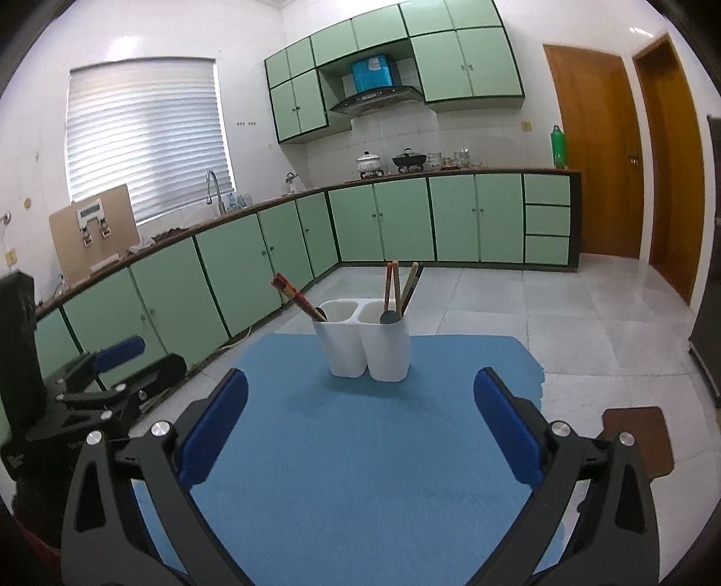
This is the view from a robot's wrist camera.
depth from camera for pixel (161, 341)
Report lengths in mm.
~1172 mm.

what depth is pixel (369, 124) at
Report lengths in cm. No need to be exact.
~237 cm.

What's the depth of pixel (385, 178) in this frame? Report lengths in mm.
~2076 mm.

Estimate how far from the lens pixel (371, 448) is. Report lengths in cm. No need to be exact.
~34 cm.

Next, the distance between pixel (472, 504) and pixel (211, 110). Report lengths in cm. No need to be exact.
~274 cm.

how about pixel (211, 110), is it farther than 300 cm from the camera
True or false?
False.

